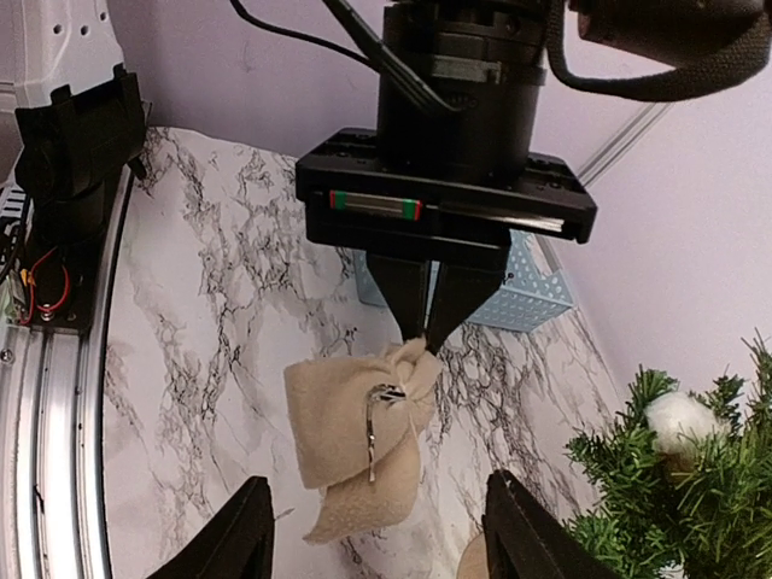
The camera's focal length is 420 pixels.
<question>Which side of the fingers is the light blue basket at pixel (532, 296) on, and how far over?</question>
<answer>right 7.0 inches</answer>
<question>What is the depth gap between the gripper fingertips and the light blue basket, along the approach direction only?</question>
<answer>roughly 13.3 inches</answer>
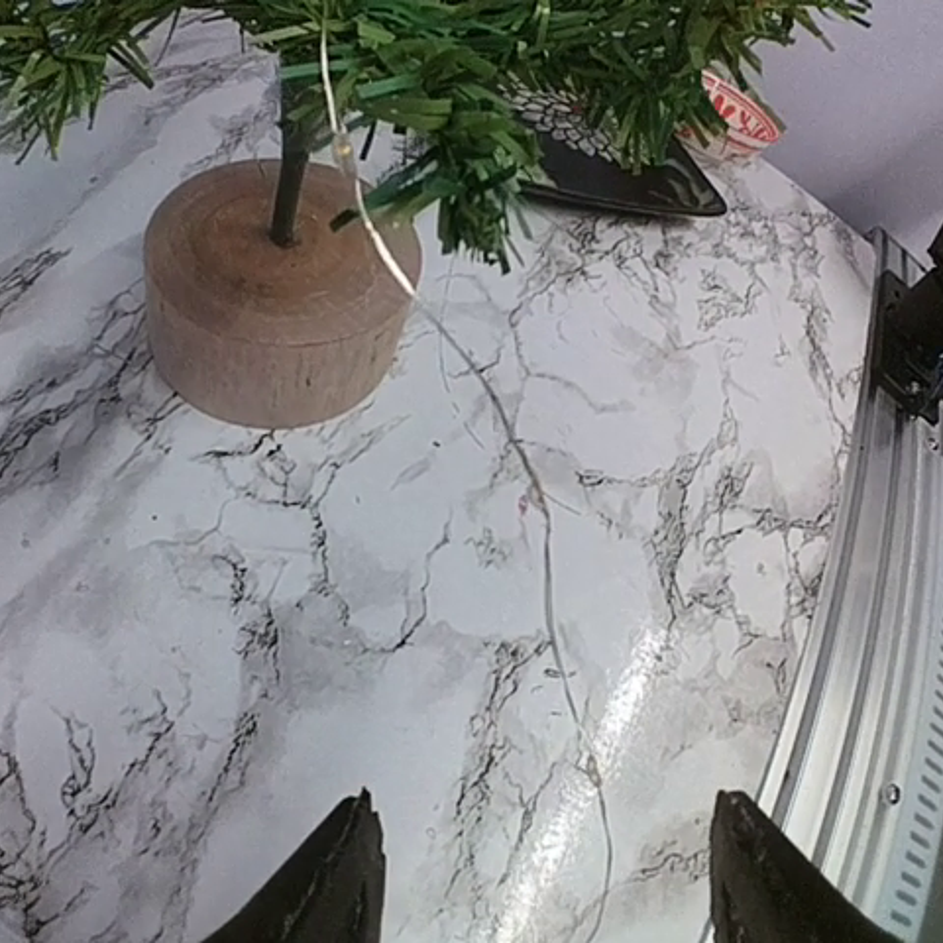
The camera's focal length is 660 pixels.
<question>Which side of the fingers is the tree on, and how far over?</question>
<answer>left 0.8 inches</answer>
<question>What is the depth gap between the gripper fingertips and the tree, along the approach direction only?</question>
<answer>roughly 1.6 inches</answer>
